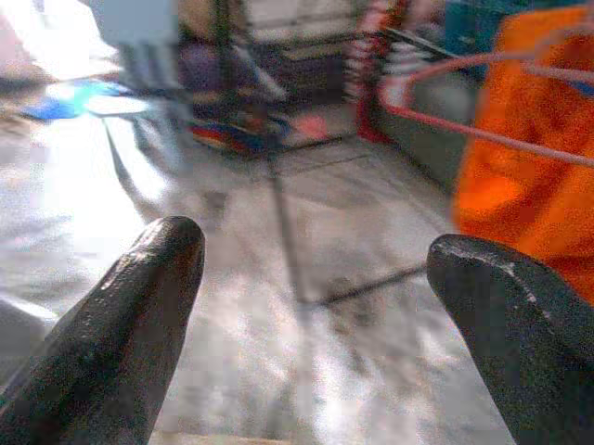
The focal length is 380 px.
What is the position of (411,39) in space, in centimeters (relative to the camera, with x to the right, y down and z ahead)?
(31.2, -51.8, 107.0)

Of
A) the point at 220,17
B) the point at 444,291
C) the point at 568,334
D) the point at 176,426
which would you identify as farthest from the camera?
the point at 220,17

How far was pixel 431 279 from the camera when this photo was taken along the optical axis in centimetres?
10.5

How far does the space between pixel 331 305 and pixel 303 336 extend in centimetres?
11.4

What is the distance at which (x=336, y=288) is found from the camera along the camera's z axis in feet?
3.317

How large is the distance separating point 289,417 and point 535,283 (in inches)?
32.35

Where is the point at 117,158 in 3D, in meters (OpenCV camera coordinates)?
(-0.696, -0.238, 1.416)

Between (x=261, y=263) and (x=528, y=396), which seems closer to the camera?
(x=528, y=396)

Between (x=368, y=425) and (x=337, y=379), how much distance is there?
0.111 meters

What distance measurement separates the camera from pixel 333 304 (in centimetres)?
97.6

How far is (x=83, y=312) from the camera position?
2.41 inches

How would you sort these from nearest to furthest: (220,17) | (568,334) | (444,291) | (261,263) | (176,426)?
(568,334) < (444,291) < (176,426) < (220,17) < (261,263)

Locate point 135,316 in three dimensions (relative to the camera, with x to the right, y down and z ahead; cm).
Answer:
(-2.8, 1.6, 6.3)

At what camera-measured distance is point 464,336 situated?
0.091m

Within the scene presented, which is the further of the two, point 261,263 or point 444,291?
point 261,263

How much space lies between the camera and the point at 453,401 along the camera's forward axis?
0.802m

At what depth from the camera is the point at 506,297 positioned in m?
0.073

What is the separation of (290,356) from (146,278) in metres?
0.863

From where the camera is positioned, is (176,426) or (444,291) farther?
(176,426)

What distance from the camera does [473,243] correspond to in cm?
8.5

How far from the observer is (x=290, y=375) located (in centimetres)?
84.6

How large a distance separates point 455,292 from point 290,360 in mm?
839

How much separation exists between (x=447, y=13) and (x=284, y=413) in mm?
1159
